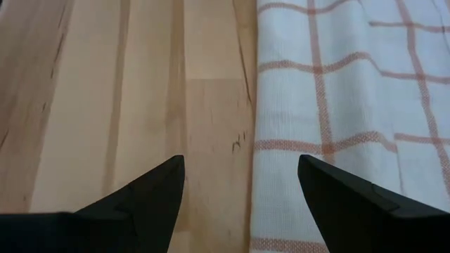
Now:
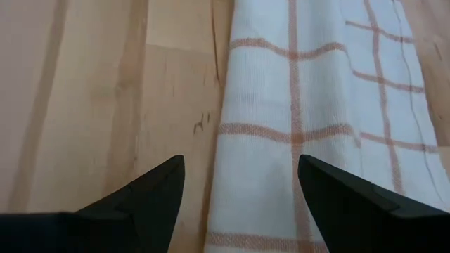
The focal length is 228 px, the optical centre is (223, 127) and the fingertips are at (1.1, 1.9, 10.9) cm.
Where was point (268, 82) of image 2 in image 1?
[295, 98]
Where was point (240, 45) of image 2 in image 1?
[266, 68]
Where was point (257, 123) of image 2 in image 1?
[288, 138]
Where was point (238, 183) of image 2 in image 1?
[275, 195]
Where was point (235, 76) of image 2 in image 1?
[263, 96]
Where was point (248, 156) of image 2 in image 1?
[282, 169]
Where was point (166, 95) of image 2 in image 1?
[206, 120]
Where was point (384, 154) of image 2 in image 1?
[431, 155]
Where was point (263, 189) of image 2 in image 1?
[297, 198]
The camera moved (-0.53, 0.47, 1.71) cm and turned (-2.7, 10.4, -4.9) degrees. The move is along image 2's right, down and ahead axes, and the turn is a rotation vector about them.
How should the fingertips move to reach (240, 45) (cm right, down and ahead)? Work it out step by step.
In image 1: (266, 68)
Lens distortion: small
Corrected for the turn = (266, 68) rotated by (2.7, -10.4, 4.9) degrees = (230, 60)
Shift in y = 60 − 45 = 15 px
Pixels from centre = 60 − 127 = -67 px
Depth = (focal length × move down − pixels from centre × move ahead) ÷ shift = (228 × 0.47 − (-67) × 1.71) ÷ 15 = (107.16 − (-114.57)) ÷ 15 = 221.73 ÷ 15 = 14.8 cm
Right of the camera = (x − centre x) × depth ÷ focal length = (240 − 223) × 14.8 ÷ 228 = 1.1 cm
Down from the camera = (y − centre y) × depth ÷ focal length = (45 − 127) × 14.8 ÷ 228 = -5.3 cm
Offset = (right, down, depth) − fingertips = (1.1, -5.3, 14.8) − (1.1, 1.9, 10.9) = (0.0, -7.2, 3.9) cm
Between the fingers? no
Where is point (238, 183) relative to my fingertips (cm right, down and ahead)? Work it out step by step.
In image 1: (275, 195)
Lens distortion: small
Corrected for the turn = (275, 195) rotated by (2.7, -10.4, 4.9) degrees = (227, 184)
Shift in x = 227 − 238 = -11 px
Pixels from centre = 227 − 223 = 4 px
Depth = (focal length × move right − pixels from centre × move ahead) ÷ shift = (228 × (-0.53) − 4 × 1.71) ÷ (-11) = (-120.84 − 6.84) ÷ (-11) = -127.68 ÷ (-11) = 11.6 cm
Right of the camera = (x − centre x) × depth ÷ focal length = (238 − 223) × 11.6 ÷ 228 = 0.8 cm
Down from the camera = (y − centre y) × depth ÷ focal length = (183 − 127) × 11.6 ÷ 228 = 2.8 cm
Offset = (right, down, depth) − fingertips = (0.8, 2.8, 11.6) − (1.1, 1.9, 10.9) = (-0.3, 0.9, 0.7) cm
Between the fingers? maybe
